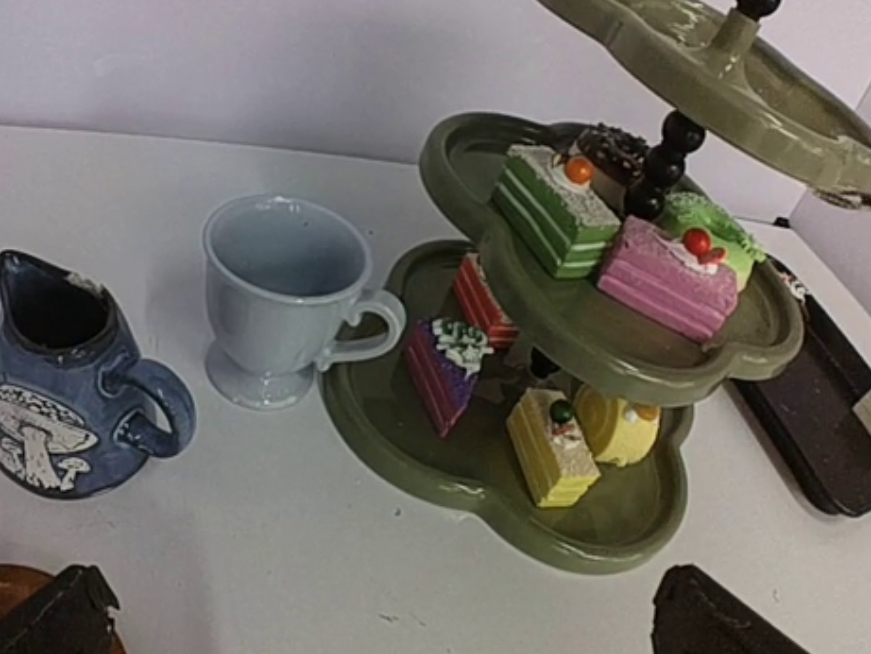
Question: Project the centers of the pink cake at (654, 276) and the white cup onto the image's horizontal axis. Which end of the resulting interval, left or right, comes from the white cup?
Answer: Left

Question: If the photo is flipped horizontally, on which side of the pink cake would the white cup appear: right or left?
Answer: Right

